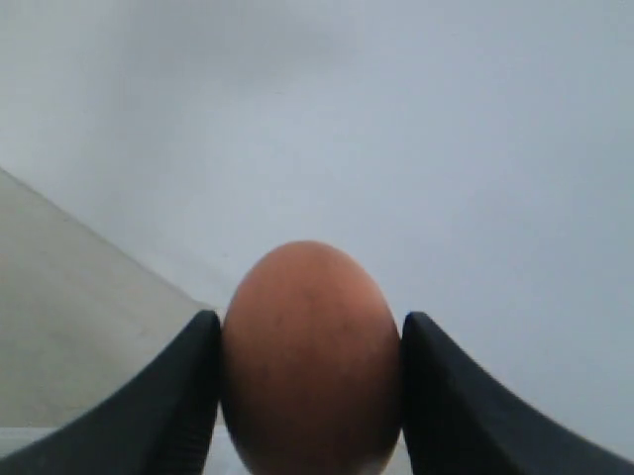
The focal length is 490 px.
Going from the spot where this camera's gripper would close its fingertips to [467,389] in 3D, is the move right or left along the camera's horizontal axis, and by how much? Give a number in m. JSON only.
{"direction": "right", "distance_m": 0.027}

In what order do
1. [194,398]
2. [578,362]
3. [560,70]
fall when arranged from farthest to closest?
1. [578,362]
2. [560,70]
3. [194,398]

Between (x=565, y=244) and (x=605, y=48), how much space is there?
0.431 ft

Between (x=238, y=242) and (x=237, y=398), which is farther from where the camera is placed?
(x=238, y=242)

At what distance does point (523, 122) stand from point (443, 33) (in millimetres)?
80

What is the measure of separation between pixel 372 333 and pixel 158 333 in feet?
1.193

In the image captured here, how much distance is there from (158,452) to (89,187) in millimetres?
421

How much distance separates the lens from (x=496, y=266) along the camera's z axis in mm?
371

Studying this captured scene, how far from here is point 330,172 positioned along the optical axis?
0.379 m

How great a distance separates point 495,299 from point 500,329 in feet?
0.089

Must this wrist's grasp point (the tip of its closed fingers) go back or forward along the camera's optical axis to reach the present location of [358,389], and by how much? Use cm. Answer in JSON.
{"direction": "back", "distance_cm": 2.3}

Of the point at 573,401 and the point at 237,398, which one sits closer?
the point at 237,398

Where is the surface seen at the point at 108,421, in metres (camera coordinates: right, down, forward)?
(-0.030, 0.030, 0.072)

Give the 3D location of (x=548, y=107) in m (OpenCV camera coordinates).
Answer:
(0.152, -0.071, 0.322)

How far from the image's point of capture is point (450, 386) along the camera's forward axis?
87mm

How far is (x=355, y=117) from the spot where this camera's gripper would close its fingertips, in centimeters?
26.0

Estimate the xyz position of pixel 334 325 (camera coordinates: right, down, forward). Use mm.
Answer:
(4, 22, 100)

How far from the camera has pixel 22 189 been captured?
469mm

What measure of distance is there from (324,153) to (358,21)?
97 millimetres

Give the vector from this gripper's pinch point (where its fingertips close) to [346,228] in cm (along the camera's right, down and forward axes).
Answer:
(2.6, -2.2, 27.6)

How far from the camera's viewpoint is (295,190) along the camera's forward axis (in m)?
0.394

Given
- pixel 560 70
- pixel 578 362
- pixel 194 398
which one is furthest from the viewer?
pixel 578 362

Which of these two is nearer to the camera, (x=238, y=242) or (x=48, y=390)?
(x=48, y=390)

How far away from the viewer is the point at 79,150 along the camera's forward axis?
0.431 m

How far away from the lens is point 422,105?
34.1cm

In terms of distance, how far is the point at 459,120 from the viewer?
33.8cm

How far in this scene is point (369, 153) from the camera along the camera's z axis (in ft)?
1.197
